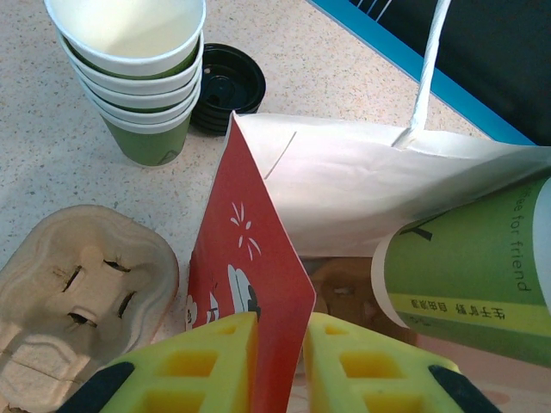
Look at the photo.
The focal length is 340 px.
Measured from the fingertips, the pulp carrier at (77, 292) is 224 millimetres away.
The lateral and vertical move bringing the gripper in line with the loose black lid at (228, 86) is 58 millimetres left and 24 millimetres up.
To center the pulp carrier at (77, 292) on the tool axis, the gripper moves 155 millimetres left and 102 millimetres down.
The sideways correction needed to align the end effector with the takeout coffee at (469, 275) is 78 millimetres right.
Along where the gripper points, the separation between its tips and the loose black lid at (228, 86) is 311 millimetres.
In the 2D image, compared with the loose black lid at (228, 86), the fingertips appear lower.
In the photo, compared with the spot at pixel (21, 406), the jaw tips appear higher.
